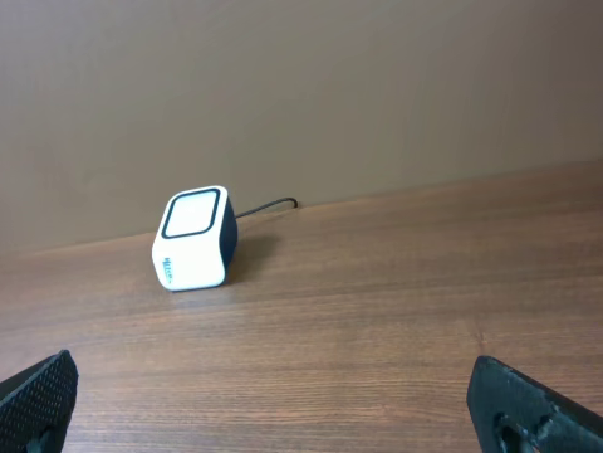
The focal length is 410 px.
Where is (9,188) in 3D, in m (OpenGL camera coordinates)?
(-0.512, 0.067, -0.675)

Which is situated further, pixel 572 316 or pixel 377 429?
pixel 572 316

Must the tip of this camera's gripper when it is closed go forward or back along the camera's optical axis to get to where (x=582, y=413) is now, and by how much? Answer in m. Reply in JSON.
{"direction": "back", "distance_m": 0.025}

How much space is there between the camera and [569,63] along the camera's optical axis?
20.28 inches

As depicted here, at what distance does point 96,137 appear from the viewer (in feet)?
2.019

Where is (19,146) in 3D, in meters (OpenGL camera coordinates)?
(-0.464, 0.131, -0.633)

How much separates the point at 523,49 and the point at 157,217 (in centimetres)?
57.5

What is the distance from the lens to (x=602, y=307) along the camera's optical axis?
342 mm

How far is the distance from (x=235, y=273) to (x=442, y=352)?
0.877 feet

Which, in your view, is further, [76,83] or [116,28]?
[76,83]

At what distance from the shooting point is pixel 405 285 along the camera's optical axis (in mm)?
419

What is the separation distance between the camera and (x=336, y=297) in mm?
425

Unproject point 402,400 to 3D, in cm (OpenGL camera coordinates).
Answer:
(7.3, -12.6, -30.1)

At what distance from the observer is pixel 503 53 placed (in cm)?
51.4

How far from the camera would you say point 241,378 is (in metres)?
0.351

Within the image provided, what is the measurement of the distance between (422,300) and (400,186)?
25.5 centimetres

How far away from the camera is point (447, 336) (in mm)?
348

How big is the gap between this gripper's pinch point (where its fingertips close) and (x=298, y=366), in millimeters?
269

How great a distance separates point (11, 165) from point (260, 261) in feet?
1.569

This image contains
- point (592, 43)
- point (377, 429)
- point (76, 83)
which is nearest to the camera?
point (377, 429)

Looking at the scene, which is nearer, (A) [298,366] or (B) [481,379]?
(B) [481,379]

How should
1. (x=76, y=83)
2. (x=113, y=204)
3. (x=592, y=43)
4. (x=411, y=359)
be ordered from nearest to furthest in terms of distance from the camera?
(x=411, y=359), (x=592, y=43), (x=76, y=83), (x=113, y=204)

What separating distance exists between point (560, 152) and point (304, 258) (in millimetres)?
376

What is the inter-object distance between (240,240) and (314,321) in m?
0.228

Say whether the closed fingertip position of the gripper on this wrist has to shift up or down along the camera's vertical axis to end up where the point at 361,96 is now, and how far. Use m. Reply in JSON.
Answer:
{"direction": "up", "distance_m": 0.209}

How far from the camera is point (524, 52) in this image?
51.2cm

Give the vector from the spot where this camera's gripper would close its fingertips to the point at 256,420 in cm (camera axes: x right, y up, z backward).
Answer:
(-2.7, -11.4, -21.5)
